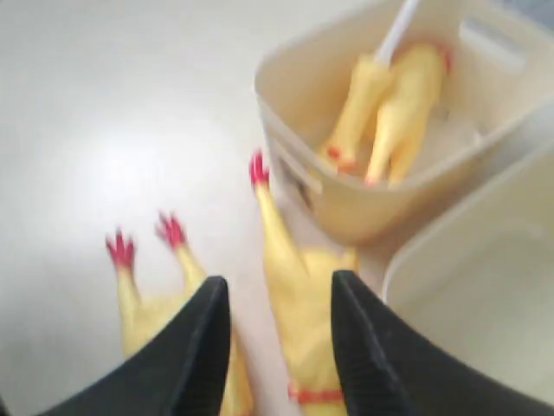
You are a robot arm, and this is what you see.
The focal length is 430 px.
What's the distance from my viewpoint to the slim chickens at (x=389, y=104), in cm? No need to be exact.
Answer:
38 centimetres
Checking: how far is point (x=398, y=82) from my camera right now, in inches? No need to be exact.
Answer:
15 inches
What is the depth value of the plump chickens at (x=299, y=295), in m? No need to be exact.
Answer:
0.31 metres
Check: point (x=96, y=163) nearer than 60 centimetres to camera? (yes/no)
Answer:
yes
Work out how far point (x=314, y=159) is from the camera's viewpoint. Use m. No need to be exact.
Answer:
0.31 metres
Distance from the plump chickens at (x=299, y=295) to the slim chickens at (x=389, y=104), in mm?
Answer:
191 millimetres
